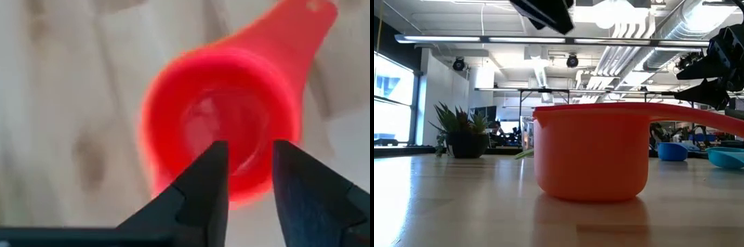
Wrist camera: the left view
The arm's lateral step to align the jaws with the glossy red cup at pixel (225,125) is 0.8 centimeters left.
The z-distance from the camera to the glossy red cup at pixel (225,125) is 21.4 centimeters.
